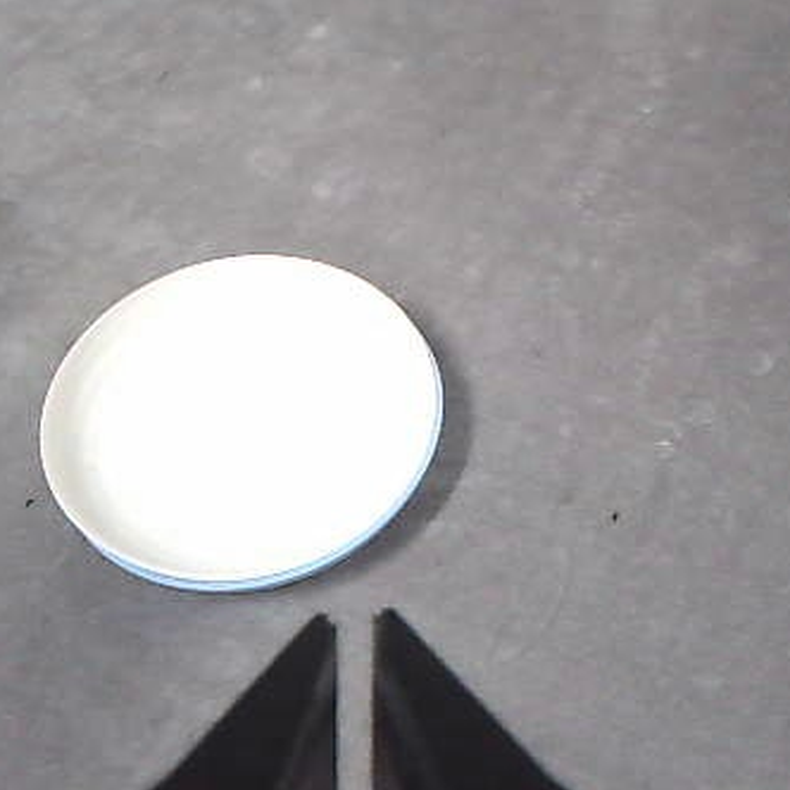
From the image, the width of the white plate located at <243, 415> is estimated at 20 cm.
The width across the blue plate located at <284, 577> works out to 20 cm.
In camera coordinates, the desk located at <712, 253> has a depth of 59 cm.
